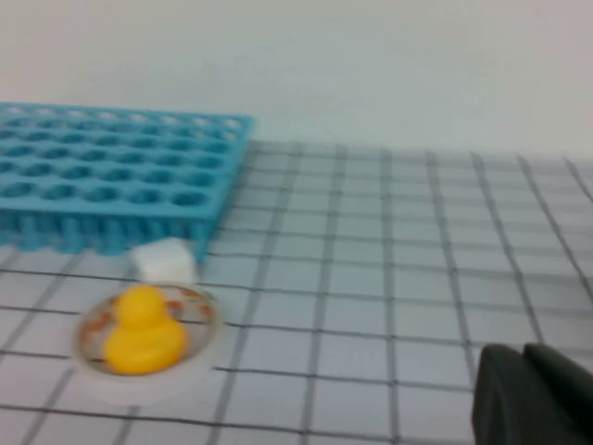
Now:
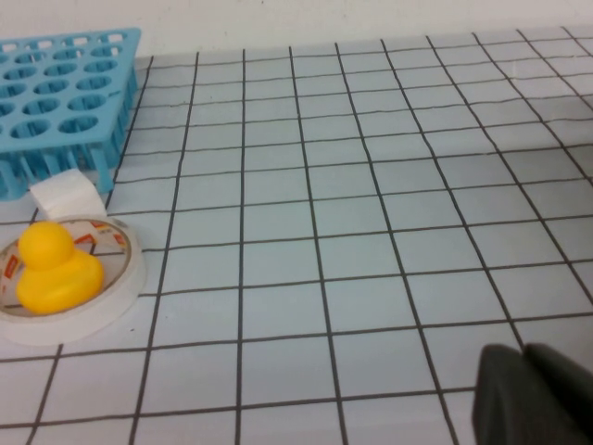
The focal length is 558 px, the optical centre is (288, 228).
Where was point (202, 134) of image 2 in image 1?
[292, 220]
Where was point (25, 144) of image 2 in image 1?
[139, 210]
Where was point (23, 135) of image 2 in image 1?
[137, 201]
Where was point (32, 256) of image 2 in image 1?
[126, 315]
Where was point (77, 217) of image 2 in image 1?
[170, 283]
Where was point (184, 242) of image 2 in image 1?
[264, 322]
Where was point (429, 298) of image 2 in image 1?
hidden
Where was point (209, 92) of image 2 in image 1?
[305, 181]
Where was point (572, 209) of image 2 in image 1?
out of view
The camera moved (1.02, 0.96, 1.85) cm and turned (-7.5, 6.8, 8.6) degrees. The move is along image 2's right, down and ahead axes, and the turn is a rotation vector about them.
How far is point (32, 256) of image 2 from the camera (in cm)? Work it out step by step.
Same point in image 1: (126, 315)
Lens distortion: small
Without the rotation = (126, 315) rotated by (7.5, -6.8, -8.6) degrees = (64, 272)
Parallax in x = 64 - 32 = 32 px
Pixels from centre = 64 - 288 = -224 px
Depth = (focal length · move right - pixels from centre · move ahead) / parallax = (558 · 1.02 - (-224) · 1.85) / 32 = (569.16 - (-414.4)) / 32 = 983.56 / 32 = 30.7 cm
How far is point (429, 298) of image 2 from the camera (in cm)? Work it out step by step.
Same point in image 1: hidden, so can't triangulate
Depth by eye ≈ 31.0 cm
